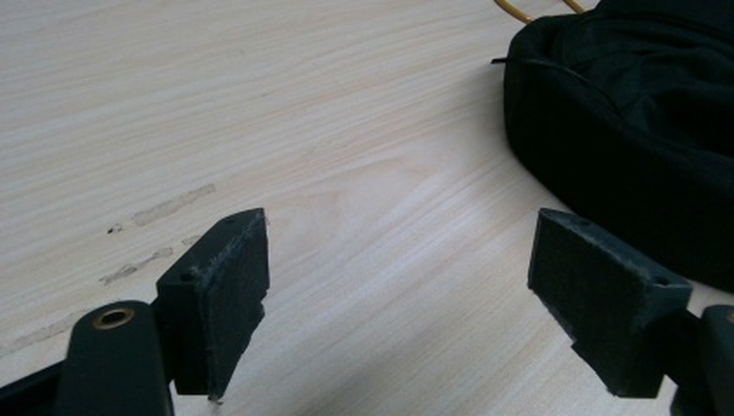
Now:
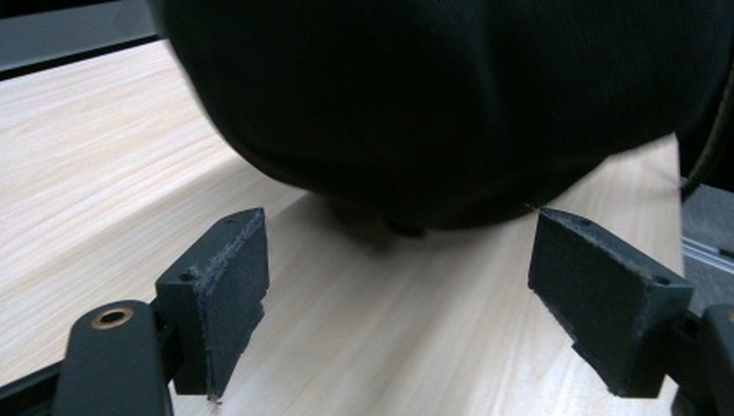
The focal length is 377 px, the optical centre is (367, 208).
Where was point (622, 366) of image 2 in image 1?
on the gripper
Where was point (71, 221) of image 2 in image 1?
[342, 62]
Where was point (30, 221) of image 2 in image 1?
[310, 53]
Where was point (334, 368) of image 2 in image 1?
hidden
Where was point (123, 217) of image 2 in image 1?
[384, 70]
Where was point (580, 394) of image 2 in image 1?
out of view
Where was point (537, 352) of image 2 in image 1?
out of view
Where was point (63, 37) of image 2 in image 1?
out of view
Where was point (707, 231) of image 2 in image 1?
out of view
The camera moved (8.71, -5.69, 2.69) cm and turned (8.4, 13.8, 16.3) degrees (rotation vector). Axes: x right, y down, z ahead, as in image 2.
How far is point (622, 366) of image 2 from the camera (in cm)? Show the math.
Match in image 1: it moves with the camera, so can't triangulate
Depth: about 7.2 cm
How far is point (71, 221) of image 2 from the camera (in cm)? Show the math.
Match in image 1: (342, 62)
Lens distortion: small
Without the rotation = (342, 62) rotated by (-8.4, -13.8, -16.3) degrees = (218, 141)
Parallax in x = 218 - 71 = 147 px
Pixels from centre = 218 - 367 = -149 px
Depth = (focal length * move right - pixels from centre * move ahead) / parallax = (377 * 8.71 - (-149) * 2.69) / 147 = (3283.67 - (-400.81)) / 147 = 3684.48 / 147 = 25.1 cm
